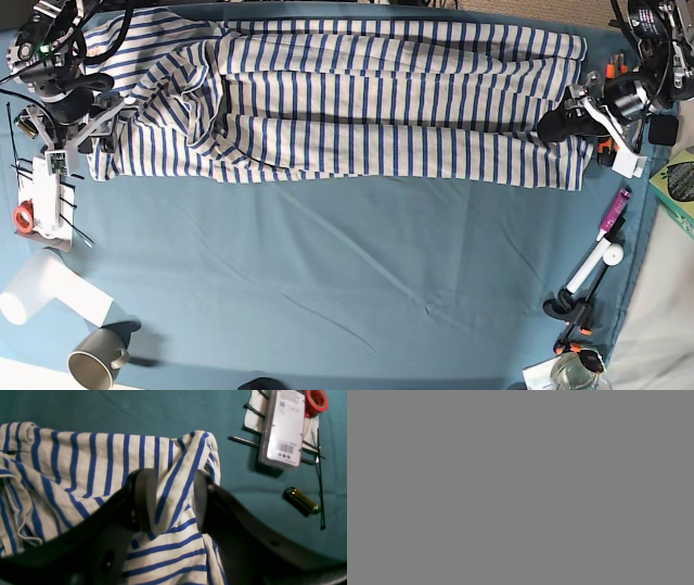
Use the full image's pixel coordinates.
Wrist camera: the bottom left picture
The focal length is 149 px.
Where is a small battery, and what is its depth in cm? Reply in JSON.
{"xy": [299, 500], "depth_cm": 20.1}
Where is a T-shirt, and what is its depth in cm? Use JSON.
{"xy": [173, 493], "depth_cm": 14.0}
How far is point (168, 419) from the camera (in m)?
0.193
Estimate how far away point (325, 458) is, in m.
0.223
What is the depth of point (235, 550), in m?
0.069
